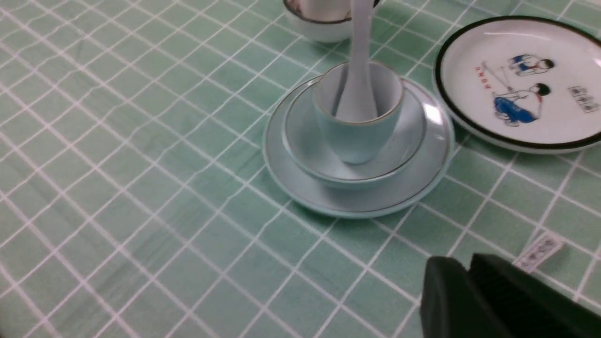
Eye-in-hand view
The camera's distance to the spot at pixel x=265, y=320 comes out to 35 centimeters.
Judging by eye, the spot at pixel x=60, y=174 is 44 centimeters from the camera.
The camera sees the spot at pixel x=12, y=304 at a depth of 37 centimeters.
The picture puts the spot at pixel x=71, y=132 at a depth of 47 centimeters.
Out of the spot at pixel x=271, y=219 and the spot at pixel x=379, y=312, closest to the camera is the spot at pixel x=379, y=312.
The spot at pixel x=271, y=219 lies at a distance from the spot at pixel x=71, y=132 of about 26 centimeters.
